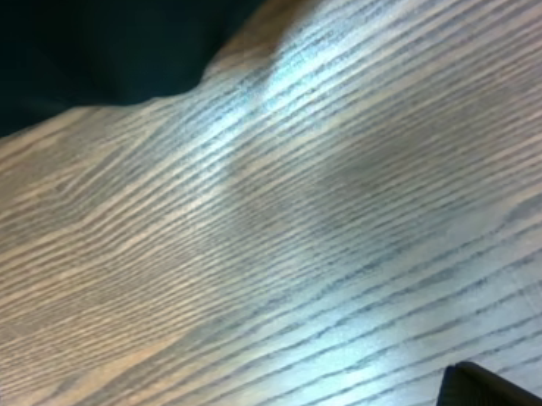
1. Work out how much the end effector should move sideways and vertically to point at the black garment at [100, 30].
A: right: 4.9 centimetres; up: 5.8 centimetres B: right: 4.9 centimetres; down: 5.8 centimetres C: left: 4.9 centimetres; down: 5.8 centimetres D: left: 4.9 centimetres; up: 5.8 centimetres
D
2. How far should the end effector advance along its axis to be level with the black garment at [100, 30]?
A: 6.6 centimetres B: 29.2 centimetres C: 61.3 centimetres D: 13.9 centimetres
D
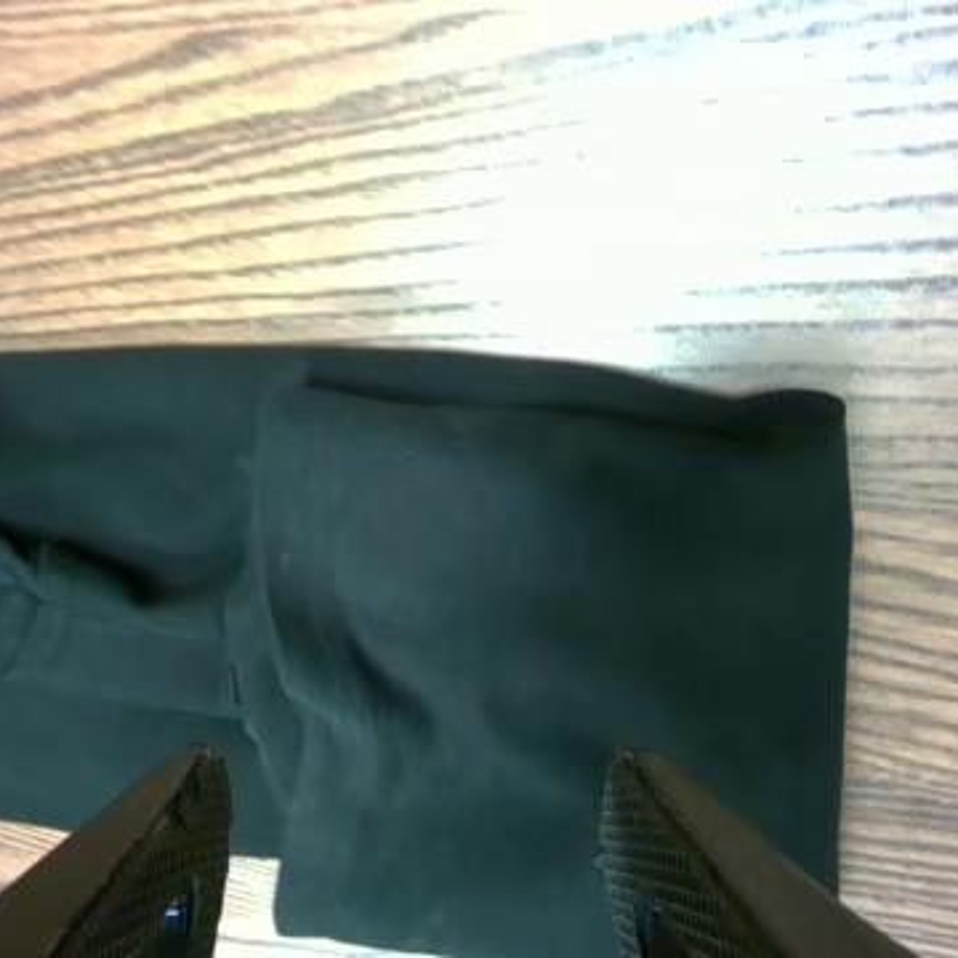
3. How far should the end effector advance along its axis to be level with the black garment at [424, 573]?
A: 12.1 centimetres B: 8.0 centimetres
A
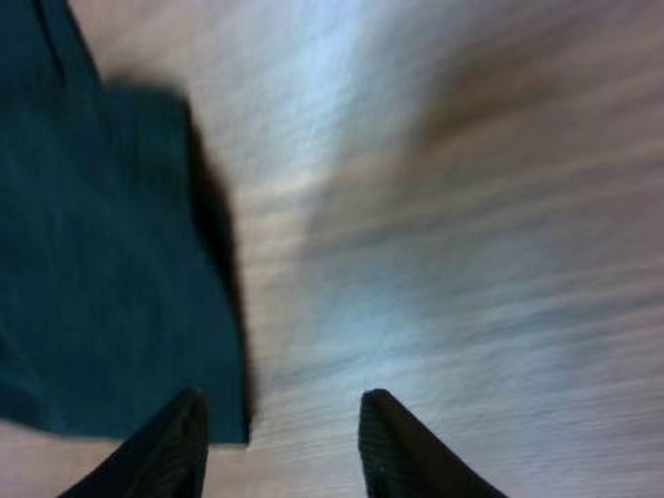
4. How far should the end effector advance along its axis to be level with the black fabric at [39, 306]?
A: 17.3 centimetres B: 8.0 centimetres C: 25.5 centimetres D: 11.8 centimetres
B
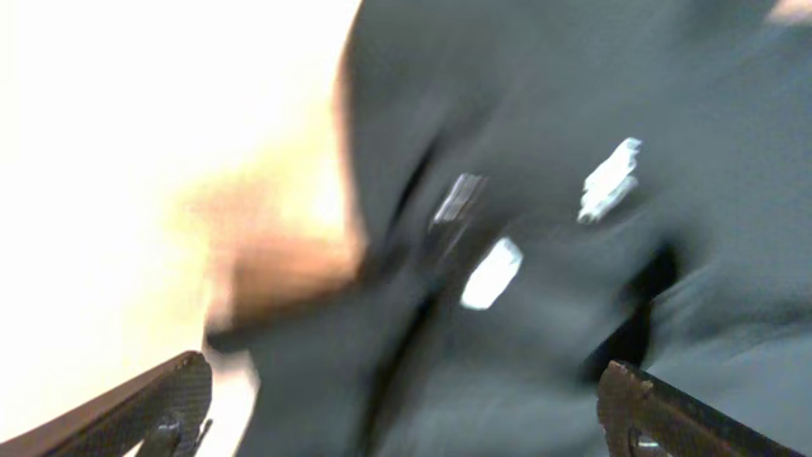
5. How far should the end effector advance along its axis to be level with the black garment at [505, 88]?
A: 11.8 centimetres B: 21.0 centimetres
A
